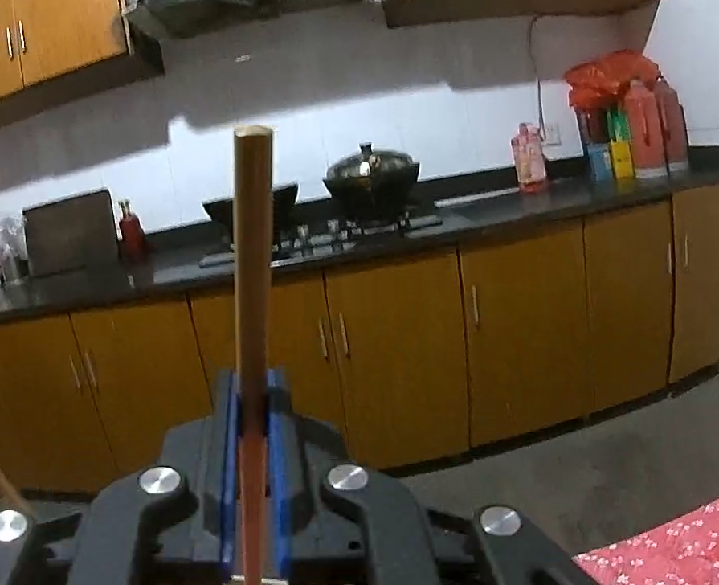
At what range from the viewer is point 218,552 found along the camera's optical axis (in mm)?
66

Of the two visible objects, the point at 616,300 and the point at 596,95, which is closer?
the point at 616,300

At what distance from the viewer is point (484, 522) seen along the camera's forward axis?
0.240ft

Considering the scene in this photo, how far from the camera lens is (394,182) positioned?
4.977ft

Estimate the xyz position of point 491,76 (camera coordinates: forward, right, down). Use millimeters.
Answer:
(1802, 562, -838)

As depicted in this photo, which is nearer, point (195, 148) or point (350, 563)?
point (350, 563)

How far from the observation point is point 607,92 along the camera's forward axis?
1631 mm

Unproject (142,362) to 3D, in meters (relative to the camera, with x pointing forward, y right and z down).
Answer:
(1.337, -0.626, 0.214)

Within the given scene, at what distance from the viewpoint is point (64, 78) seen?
4.429 feet

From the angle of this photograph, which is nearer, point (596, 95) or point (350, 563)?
point (350, 563)

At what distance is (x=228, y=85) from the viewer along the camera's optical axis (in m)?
1.713

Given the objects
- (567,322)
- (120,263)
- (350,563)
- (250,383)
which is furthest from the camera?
(120,263)

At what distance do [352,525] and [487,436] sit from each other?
1.563m

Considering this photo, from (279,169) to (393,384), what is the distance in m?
0.907

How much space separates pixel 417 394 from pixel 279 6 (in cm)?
140.9

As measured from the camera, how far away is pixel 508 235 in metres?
1.362

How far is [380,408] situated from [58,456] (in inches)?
43.29

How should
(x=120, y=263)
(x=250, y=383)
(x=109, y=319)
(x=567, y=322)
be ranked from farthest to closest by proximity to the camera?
(x=120, y=263), (x=567, y=322), (x=109, y=319), (x=250, y=383)

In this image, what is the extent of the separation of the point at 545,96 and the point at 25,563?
2143 mm

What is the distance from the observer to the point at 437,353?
1.421 meters

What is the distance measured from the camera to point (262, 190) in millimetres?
81

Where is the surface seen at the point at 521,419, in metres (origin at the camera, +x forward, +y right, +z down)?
(1.515, 0.540, 0.409)

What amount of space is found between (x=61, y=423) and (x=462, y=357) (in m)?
1.288
